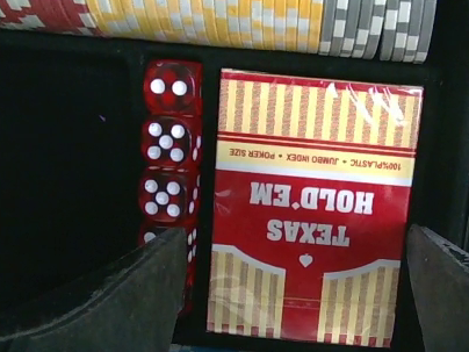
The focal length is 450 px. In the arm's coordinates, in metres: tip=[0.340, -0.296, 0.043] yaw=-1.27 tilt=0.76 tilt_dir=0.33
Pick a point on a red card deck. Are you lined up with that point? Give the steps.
Red card deck: pixel (315, 153)
Where the gripper would land if lowered straight down: (297, 235)
Offset right in the image ~ 0.006 m
Offset up in the image ~ 0.027 m
Image right, in the arm's axes = (cos(yaw), sin(yaw)) = (cos(-1.27), sin(-1.27)) = (0.296, -0.955)
Image up, in the arm's axes = (-sin(yaw), cos(yaw)) = (0.955, 0.296)
Move = offset right * image right + offset up * image up = 0.006 * (0.296, -0.955) + 0.027 * (0.955, 0.296) = (0.028, 0.002) m
Target = tip + move = (0.340, -0.296) + (0.028, 0.002) = (0.368, -0.294) m
Distance to move = sqrt(0.028**2 + 0.002**2) = 0.028 m
Lined up (within 0.02 m)? 0.028 >= 0.02, so no
